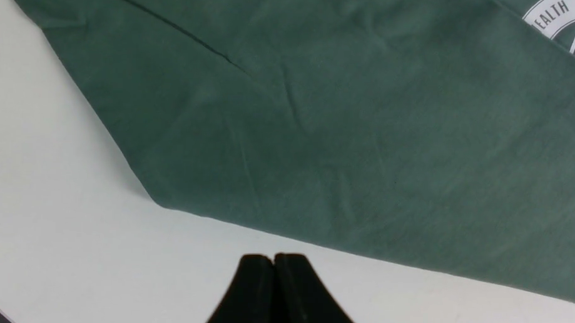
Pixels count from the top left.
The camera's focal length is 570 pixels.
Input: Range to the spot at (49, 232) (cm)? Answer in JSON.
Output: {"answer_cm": 30.9}
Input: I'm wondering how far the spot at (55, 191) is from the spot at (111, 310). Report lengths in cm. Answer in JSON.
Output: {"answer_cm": 7.2}
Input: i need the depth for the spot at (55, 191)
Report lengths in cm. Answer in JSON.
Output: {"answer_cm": 30.9}
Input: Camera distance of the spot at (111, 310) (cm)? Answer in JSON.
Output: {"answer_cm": 30.5}
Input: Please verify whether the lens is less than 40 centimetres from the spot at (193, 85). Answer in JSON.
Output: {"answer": true}
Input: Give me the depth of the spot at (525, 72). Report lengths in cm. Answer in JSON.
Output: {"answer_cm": 29.2}
